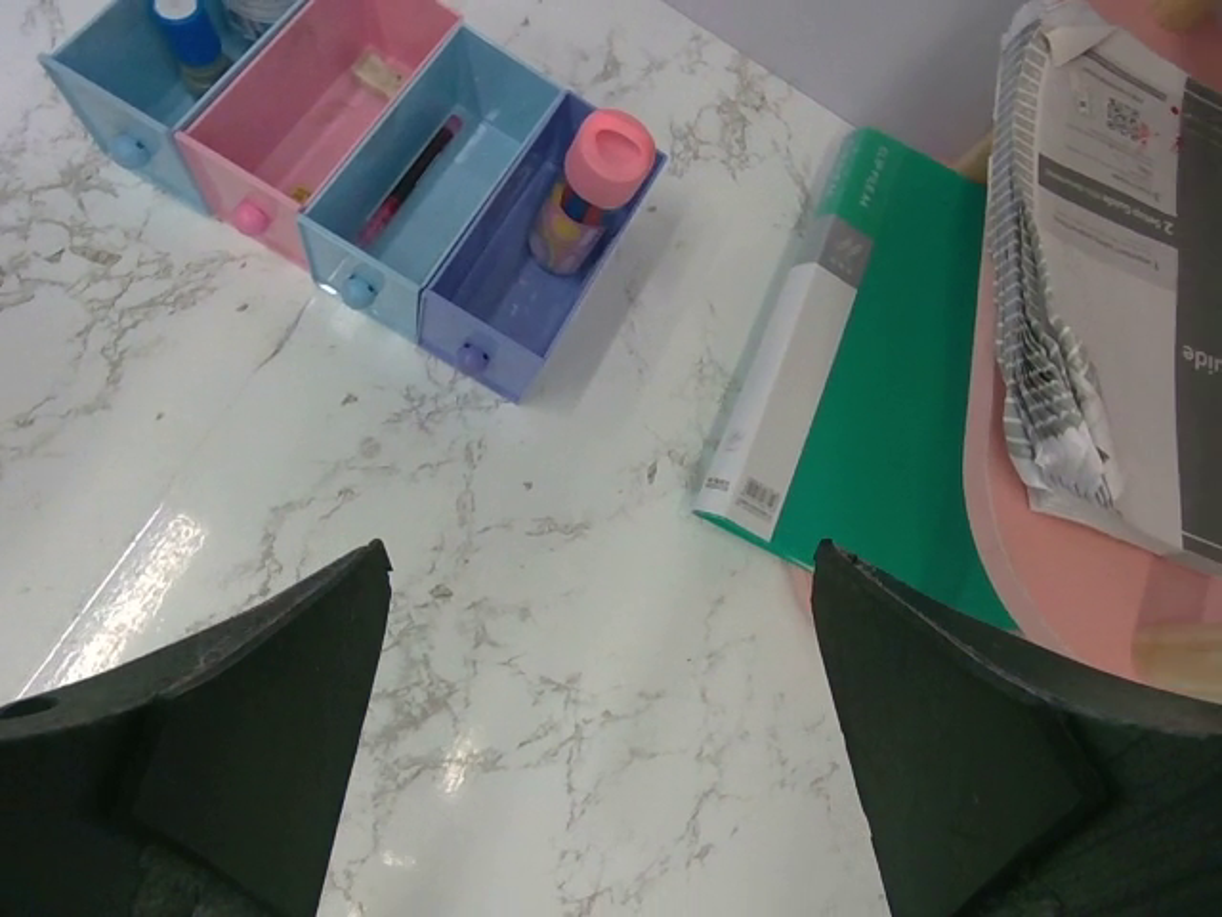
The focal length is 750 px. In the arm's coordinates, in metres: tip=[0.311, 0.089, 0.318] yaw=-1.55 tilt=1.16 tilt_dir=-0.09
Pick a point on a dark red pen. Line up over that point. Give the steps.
Dark red pen: pixel (405, 186)
Spot straight below the gripper: (477, 639)
Offset right in the image ≈ -0.059 m
Offset up in the image ≈ 0.283 m
Image right, in the arm's axes = (cos(yaw), sin(yaw)) = (cos(-1.55), sin(-1.55)) = (0.021, -1.000)
Image up, in the arm's axes = (-sin(yaw), cos(yaw)) = (1.000, 0.021)
Move = offset right × image right + offset up × image up = -0.059 × (0.021, -1.000) + 0.283 × (1.000, 0.021) = (0.282, 0.065) m
Target = tip + move = (0.311, 0.089) + (0.282, 0.065) = (0.593, 0.154) m
Distance to move = √(0.282² + 0.065²) = 0.289 m
Already lined up (within 0.02 m)? 0.289 ≥ 0.02, so no
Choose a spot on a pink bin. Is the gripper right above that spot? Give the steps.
Pink bin: pixel (291, 119)
Spot straight below the gripper: (477, 639)
Offset right in the image ≈ -0.132 m
Offset up in the image ≈ 0.318 m
Image right, in the arm's axes = (cos(yaw), sin(yaw)) = (cos(-1.55), sin(-1.55)) = (0.021, -1.000)
Image up, in the arm's axes = (-sin(yaw), cos(yaw)) = (1.000, 0.021)
Move = offset right × image right + offset up × image up = -0.132 × (0.021, -1.000) + 0.318 × (1.000, 0.021) = (0.315, 0.139) m
Target = tip + move = (0.311, 0.089) + (0.315, 0.139) = (0.626, 0.228) m
Distance to move = √(0.315² + 0.139²) = 0.344 m
Lined up (within 0.02 m)? 0.344 ≥ 0.02, so no
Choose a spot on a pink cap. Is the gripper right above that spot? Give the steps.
Pink cap: pixel (613, 151)
Spot straight below the gripper: (477, 639)
Offset right in the image ≈ 0.048 m
Offset up in the image ≈ 0.235 m
Image right, in the arm's axes = (cos(yaw), sin(yaw)) = (cos(-1.55), sin(-1.55)) = (0.021, -1.000)
Image up, in the arm's axes = (-sin(yaw), cos(yaw)) = (1.000, 0.021)
Move = offset right × image right + offset up × image up = 0.048 × (0.021, -1.000) + 0.235 × (1.000, 0.021) = (0.236, -0.043) m
Target = tip + move = (0.311, 0.089) + (0.236, -0.043) = (0.547, 0.046) m
Distance to move = √(0.236² + (-0.043)²) = 0.240 m
Lined up (within 0.02 m)? 0.240 ≥ 0.02, so no
